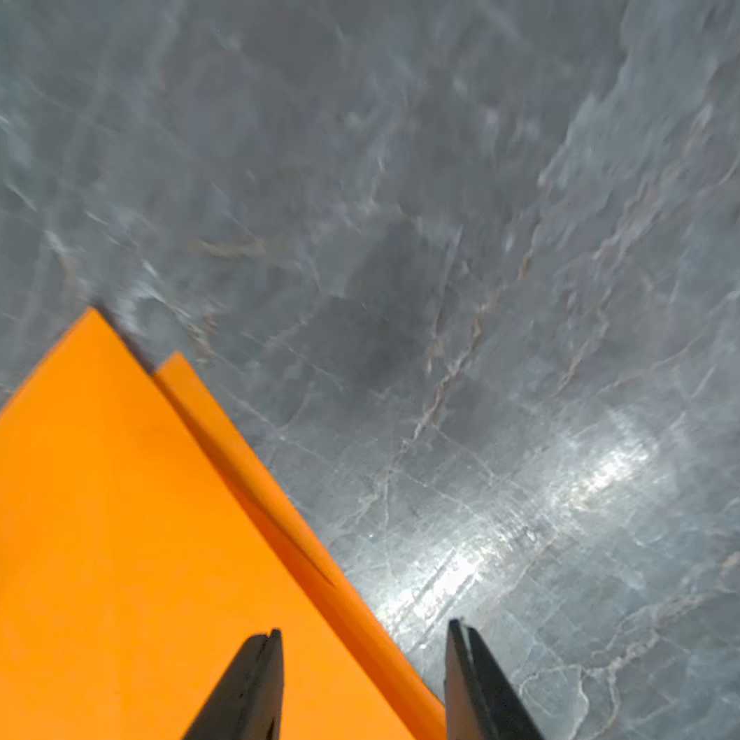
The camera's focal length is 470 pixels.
| jaw tips to the orange sheet at x=70, y=592 forward along the tool axis | 63 millimeters |
| the orange sheet at x=70, y=592 lateral offset relative to the gripper | left 107 millimeters |
